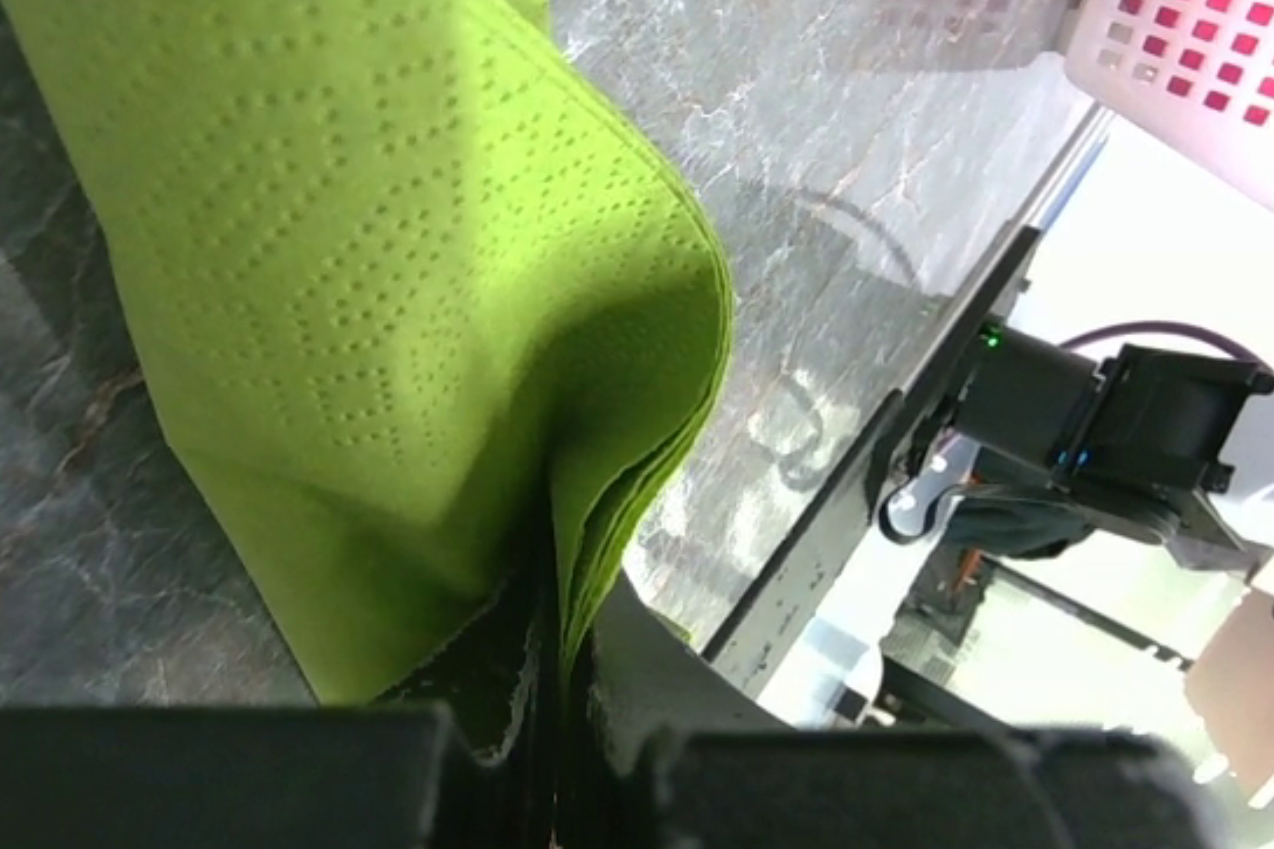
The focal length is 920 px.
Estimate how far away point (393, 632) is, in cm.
11.7
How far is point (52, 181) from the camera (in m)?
0.071
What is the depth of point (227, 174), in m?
0.068
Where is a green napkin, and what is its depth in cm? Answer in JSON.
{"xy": [426, 298], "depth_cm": 8.3}
